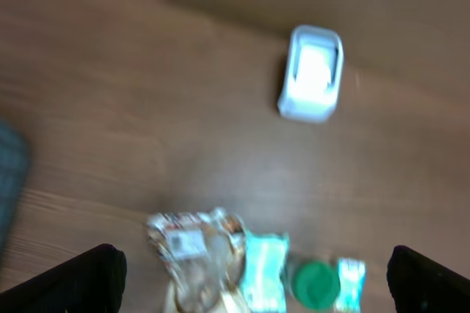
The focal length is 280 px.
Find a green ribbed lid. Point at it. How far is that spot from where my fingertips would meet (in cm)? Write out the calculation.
Where the fingertips would meet: pixel (251, 257), depth ≈ 9.5 cm
Green ribbed lid: pixel (316, 281), depth ≈ 38.6 cm
Ahead = object depth - fingertip depth = 38.6 - 9.5 = 29.1 cm
Right of the fingertips ≈ 8.6 cm
Down from the fingertips ≈ 13.6 cm
Distance = √(ahead² + right² + down²) = √(29.1² + 8.6² + 13.6²) = 33.3 cm
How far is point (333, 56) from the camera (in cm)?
47.0
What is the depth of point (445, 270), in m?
0.074
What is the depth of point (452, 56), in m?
0.629
